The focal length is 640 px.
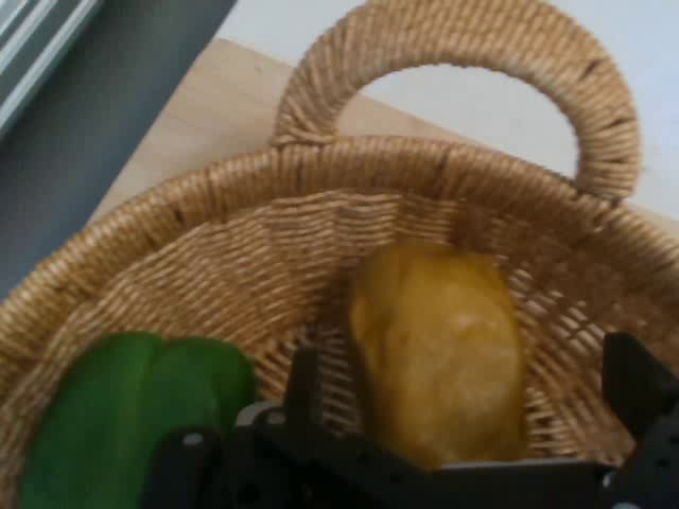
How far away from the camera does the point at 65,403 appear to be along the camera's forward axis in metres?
0.191

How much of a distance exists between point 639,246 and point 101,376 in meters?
0.170

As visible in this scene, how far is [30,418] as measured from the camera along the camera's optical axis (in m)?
0.201

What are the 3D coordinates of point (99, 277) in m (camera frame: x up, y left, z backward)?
(-0.008, 0.078, -0.209)

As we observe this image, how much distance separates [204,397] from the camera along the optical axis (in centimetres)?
19.1

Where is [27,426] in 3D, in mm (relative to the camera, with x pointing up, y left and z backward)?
(-54, 97, -200)

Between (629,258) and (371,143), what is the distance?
9.2cm

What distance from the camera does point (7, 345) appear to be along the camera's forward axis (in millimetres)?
192

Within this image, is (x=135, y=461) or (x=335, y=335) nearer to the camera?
(x=135, y=461)

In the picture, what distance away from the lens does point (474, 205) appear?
8.94 inches

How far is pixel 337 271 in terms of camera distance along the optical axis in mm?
245

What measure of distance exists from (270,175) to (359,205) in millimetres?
35

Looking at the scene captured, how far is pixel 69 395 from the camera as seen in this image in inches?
7.55

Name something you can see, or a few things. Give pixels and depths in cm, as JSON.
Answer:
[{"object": "green pepper", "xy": [126, 415], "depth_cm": 18.5}]

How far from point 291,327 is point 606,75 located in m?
0.143

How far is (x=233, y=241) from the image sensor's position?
230 millimetres
